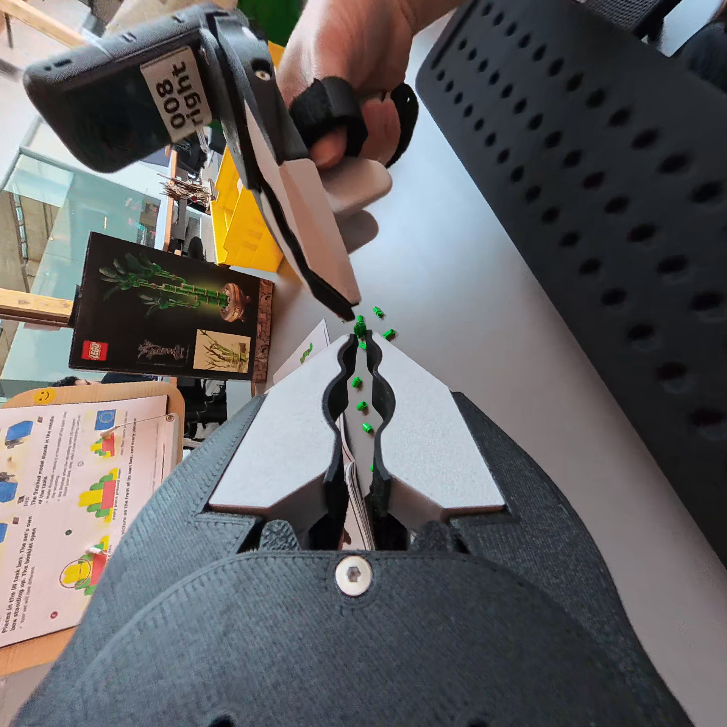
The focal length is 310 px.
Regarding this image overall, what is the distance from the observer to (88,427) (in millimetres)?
452

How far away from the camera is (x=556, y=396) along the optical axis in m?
0.189

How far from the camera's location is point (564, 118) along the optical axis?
18.4 cm

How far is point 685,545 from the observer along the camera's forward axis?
0.460 ft

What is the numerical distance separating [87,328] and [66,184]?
6.503 meters

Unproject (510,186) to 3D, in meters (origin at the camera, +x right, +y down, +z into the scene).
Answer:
(0.099, -0.120, 0.206)

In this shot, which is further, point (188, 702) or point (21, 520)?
point (21, 520)

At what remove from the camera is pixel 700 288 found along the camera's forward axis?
13.2cm

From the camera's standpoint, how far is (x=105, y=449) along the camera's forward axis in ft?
1.462

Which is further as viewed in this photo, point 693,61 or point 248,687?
point 693,61

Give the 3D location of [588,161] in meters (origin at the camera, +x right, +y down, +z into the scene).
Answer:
(0.126, -0.113, 0.171)

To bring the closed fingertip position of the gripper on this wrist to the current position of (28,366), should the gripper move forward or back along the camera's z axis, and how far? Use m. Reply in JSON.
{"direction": "forward", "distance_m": 3.150}

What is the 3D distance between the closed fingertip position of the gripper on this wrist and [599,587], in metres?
0.121

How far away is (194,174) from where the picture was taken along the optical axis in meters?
3.784

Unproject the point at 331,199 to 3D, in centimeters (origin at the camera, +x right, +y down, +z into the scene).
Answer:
(-1.5, -7.8, 14.5)

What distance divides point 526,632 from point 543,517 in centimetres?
2.4

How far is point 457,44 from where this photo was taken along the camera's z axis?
0.847 ft

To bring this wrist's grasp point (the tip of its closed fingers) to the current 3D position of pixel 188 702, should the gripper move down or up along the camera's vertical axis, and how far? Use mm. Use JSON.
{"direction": "down", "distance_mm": 57}

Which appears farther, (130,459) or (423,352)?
(130,459)

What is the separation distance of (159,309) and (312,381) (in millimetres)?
471

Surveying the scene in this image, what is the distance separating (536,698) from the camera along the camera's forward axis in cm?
3.9

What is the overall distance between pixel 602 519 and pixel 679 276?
12.7cm

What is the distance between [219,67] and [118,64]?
0.050 meters

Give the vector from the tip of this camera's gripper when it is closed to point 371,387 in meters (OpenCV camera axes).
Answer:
(0.009, 0.040, 0.173)

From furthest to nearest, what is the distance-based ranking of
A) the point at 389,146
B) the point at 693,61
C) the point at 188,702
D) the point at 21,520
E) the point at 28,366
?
the point at 28,366 → the point at 21,520 → the point at 693,61 → the point at 389,146 → the point at 188,702

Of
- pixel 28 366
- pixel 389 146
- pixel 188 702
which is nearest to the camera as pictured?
pixel 188 702

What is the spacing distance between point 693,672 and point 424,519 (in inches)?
7.08
